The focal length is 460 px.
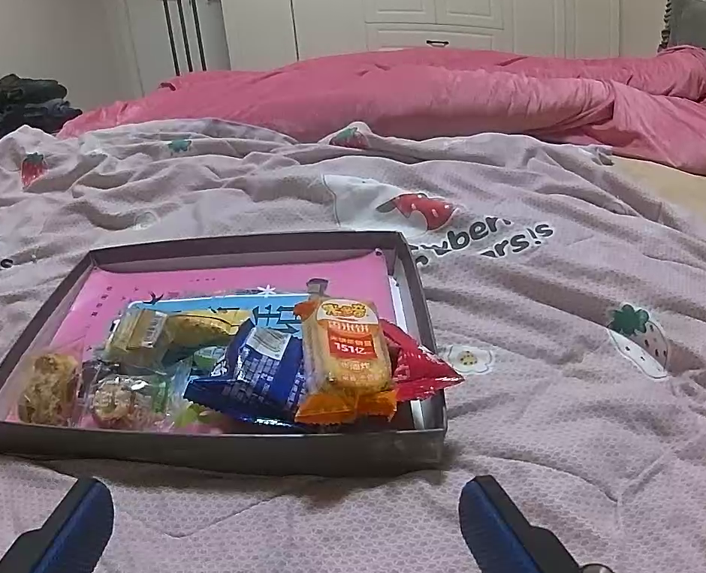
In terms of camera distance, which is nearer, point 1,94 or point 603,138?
point 603,138

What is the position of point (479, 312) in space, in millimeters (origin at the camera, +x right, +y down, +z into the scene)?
(99, 18, 351)

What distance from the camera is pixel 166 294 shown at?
1.253 ft

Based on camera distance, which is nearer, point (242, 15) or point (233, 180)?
point (233, 180)

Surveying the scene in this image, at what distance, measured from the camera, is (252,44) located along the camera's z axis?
238.6 centimetres

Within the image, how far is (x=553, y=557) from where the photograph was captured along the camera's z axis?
7.3 cm

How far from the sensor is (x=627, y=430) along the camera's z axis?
9.17 inches

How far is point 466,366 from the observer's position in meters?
0.30

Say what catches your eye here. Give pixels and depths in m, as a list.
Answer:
- orange packet [345,354]: 0.233 m
- tray [212,451]: 0.222 m

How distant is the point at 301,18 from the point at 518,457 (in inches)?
104.94

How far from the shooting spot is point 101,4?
249.7 centimetres

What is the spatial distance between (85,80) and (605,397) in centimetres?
322.7

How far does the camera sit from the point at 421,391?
23.2 cm

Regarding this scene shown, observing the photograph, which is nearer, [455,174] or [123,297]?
[123,297]

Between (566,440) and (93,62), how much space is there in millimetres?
3357

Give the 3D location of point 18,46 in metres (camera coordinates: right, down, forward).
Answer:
(-1.701, -1.395, 1.756)

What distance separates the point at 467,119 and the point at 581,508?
2.361 feet

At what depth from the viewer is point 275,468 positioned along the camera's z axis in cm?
23.1
